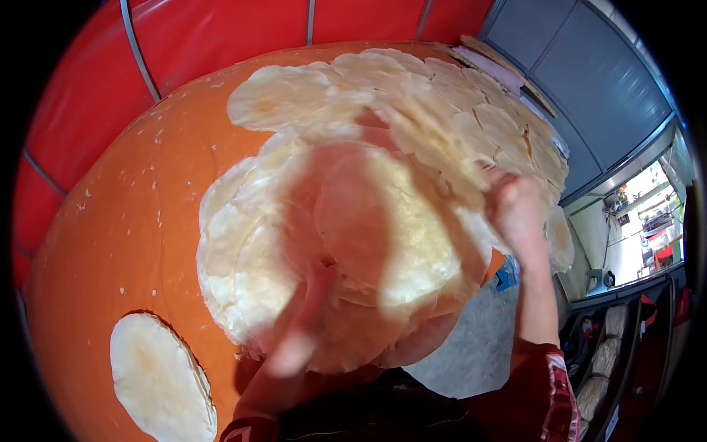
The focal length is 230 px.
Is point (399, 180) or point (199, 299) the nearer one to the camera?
point (199, 299)

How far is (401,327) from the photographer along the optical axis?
0.41 metres

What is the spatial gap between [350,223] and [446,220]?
24.4 cm

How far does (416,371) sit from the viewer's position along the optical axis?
1185mm

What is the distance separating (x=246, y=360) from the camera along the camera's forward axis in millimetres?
363

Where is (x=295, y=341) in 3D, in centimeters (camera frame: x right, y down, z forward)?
(-8.6, 14.4, 28.4)

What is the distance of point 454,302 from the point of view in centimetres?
44.1

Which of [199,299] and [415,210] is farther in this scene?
[415,210]

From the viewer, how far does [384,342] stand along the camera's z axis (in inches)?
15.48

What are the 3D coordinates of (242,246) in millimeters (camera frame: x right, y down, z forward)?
(-238, 17, 428)

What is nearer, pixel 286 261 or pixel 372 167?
pixel 286 261

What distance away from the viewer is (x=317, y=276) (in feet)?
1.08

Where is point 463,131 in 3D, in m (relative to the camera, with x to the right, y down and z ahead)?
(0.417, -0.418, 0.748)

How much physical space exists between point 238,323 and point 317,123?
1.819 feet

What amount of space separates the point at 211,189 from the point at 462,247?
623 millimetres

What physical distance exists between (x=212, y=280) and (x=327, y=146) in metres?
0.41

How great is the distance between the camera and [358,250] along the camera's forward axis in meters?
0.46

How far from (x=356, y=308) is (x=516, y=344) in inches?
11.78

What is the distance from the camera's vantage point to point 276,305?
399mm

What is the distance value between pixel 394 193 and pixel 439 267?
20.3cm

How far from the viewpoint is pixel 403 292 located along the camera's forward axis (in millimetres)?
444
